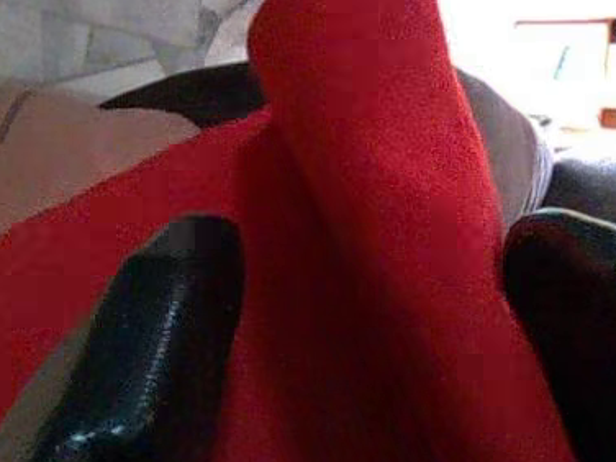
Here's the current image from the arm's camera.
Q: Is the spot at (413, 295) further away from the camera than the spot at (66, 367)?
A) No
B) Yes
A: B
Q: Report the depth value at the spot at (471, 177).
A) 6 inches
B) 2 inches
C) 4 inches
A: C
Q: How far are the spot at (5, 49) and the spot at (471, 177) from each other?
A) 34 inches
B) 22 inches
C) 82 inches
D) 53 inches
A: A
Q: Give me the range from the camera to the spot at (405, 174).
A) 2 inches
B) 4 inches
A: B
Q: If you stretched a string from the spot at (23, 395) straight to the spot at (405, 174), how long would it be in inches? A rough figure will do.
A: 2 inches.
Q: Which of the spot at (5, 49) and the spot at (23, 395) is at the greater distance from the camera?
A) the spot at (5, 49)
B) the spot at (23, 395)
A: A
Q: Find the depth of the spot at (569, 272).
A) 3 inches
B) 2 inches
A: A
